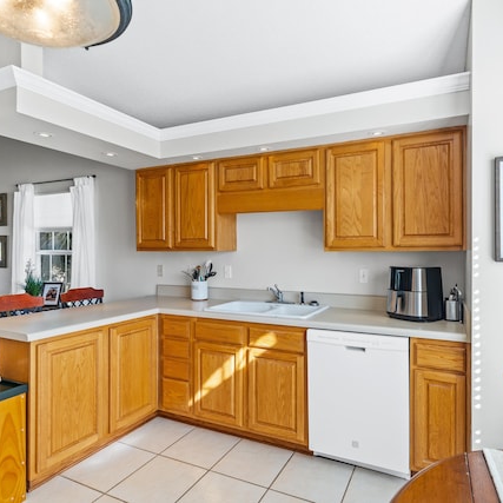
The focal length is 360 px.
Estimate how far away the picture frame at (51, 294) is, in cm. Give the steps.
Opposite edges: (52, 281), (52, 306)
True size ≈ 29.9 cm
Apparent size = 306 - 281 = 25 px
Depth = focal length · true size / apparent size = 360 · 29.9 / 25 = 430.6 cm
